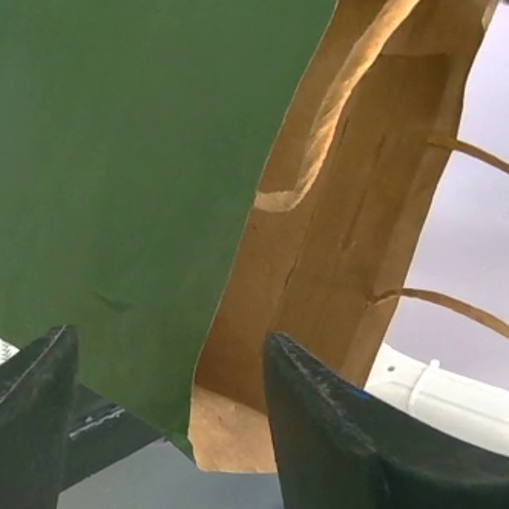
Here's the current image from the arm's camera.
Q1. How far away from the viewer does the green paper bag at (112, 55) sit?
A: 7.5 cm
B: 12.6 cm
C: 21.1 cm
A1. C

Q2. Is the green paper bag sitting left or right of the fingertips?
A: right
B: left
A2. B

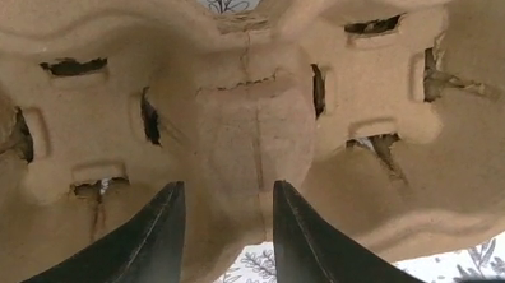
Q3. How far away from the viewer does the brown pulp cup carrier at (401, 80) sit?
A: 27.7 cm
B: 18.9 cm
A3. B

Q4. Is the brown pulp cup carrier sitting left or right of the fingertips?
A: left
B: right
A4. B

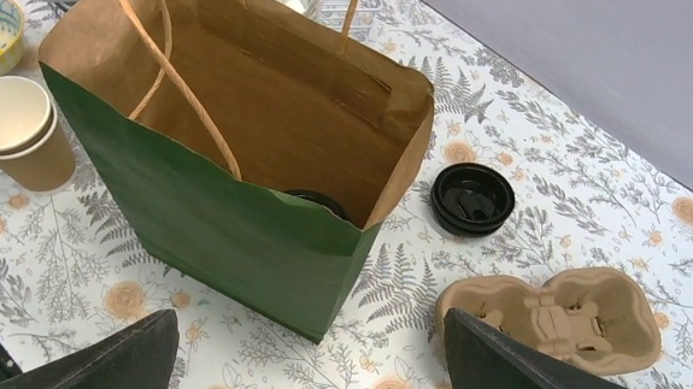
Q5. How far away from the viewer does the paper bag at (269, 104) sit?
A: 22.3 cm
B: 36.8 cm
A5. B

Q6. Is the paper bag sitting left or right of the fingertips?
A: right
B: left
A6. B

